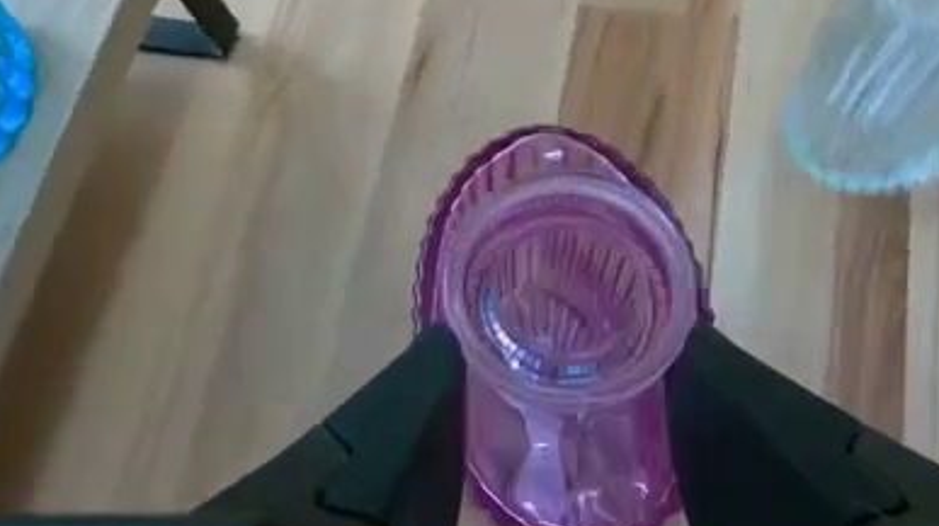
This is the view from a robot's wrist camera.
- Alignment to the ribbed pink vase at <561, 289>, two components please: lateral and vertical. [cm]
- left 0.2 cm, up 1.1 cm
